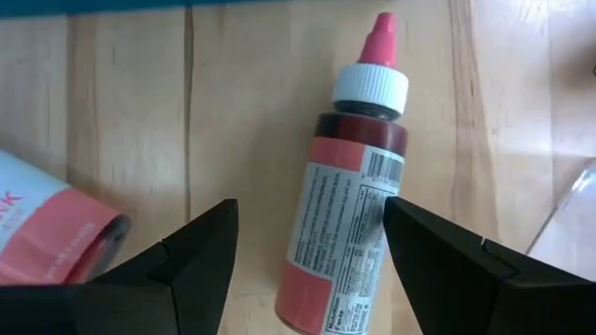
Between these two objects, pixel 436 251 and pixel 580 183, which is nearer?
pixel 436 251

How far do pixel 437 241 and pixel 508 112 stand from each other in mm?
117

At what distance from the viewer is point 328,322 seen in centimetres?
10.6

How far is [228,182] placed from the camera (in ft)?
0.437

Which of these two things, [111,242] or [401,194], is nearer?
[111,242]

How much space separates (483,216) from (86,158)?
0.172 metres

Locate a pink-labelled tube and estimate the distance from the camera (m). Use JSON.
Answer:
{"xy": [23, 233], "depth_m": 0.089}

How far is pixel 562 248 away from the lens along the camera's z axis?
0.167 metres

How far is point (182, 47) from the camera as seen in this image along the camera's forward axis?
0.427 ft

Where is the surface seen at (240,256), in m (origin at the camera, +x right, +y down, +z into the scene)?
(-0.023, 0.036, 0.134)

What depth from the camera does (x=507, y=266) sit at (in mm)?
64

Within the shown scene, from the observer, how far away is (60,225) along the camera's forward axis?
0.305 feet

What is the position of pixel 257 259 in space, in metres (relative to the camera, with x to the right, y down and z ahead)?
(-0.016, 0.037, 0.135)

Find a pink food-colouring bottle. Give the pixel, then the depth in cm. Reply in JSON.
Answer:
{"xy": [345, 249], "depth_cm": 10.8}

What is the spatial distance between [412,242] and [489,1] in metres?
0.138

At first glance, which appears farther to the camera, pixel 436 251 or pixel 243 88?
pixel 243 88

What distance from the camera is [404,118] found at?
150 mm

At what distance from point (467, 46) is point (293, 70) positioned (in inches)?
3.38

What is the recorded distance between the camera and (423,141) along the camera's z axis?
5.98 inches
